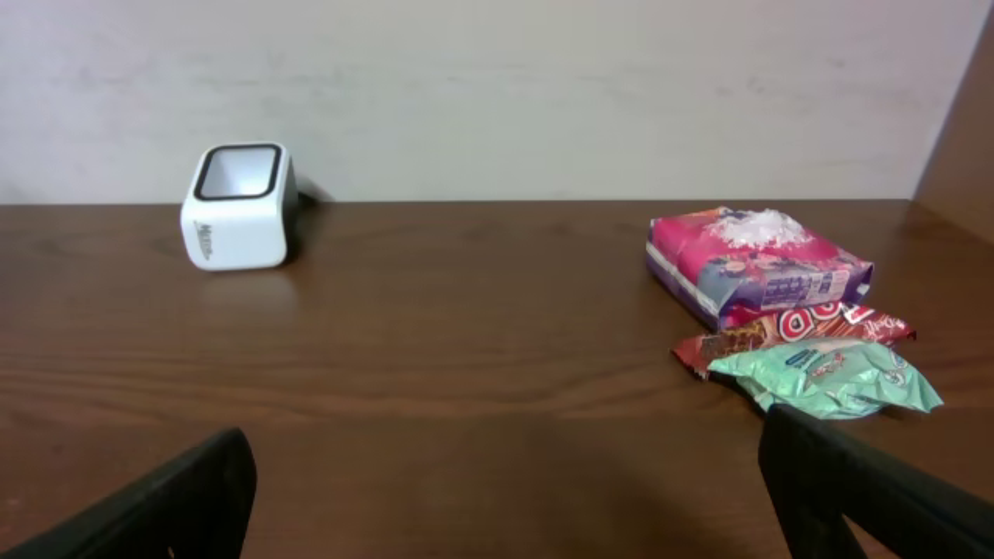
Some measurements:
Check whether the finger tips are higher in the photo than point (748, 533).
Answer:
Yes.
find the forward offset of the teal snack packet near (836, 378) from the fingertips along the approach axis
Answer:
Approximately 7.2in.
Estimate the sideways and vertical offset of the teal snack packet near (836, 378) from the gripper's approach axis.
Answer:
8.3in to the right / 4.4in down.
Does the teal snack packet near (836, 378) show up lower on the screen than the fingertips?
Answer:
No.
